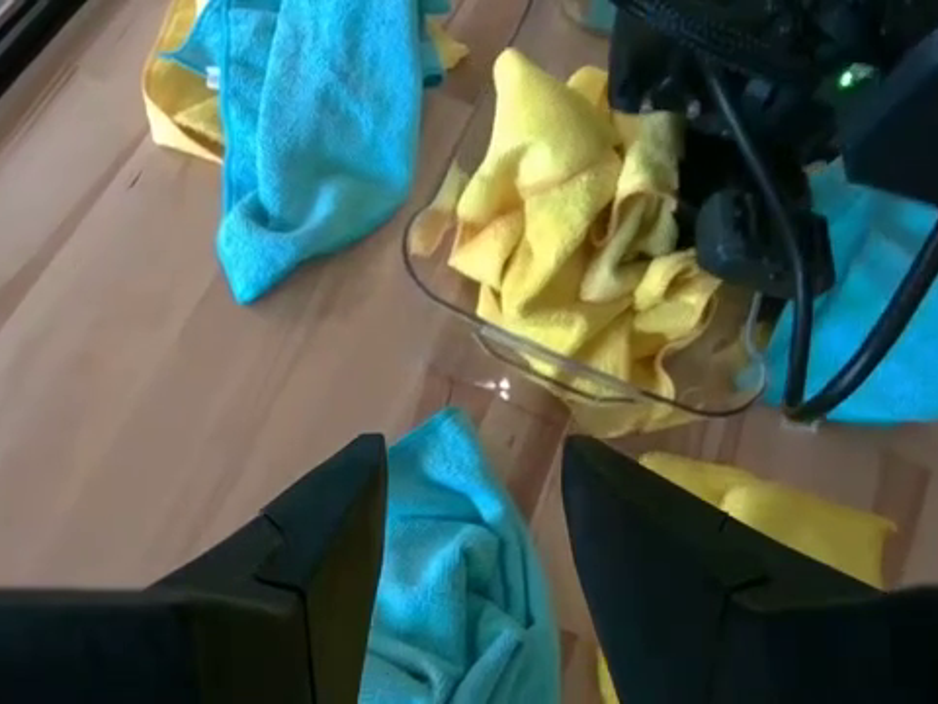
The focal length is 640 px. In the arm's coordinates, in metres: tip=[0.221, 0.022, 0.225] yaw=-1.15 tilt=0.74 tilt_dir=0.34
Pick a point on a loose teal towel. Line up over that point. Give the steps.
Loose teal towel: at (450, 570)
Where the gripper would land: (415, 560)
Offset right in the picture ≈ 0.015 m
Offset up in the picture ≈ -0.005 m
Picture right, in the arm's axes = (cos(yaw), sin(yaw)) = (cos(-1.15), sin(-1.15)) = (0.408, -0.913)
Picture up, in the arm's axes = (-sin(yaw), cos(yaw)) = (0.913, 0.408)
Move = offset right × picture right + offset up × picture up = 0.015 × (0.408, -0.913) + (-0.005) × (0.913, 0.408) = (0.002, -0.016) m
Target = tip + move = (0.221, 0.022) + (0.002, -0.016) = (0.223, 0.006) m
Distance to move = √(0.002² + (-0.016)²) = 0.016 m
Already lined up (within 0.02 m)? 0.016 < 0.02, so yes
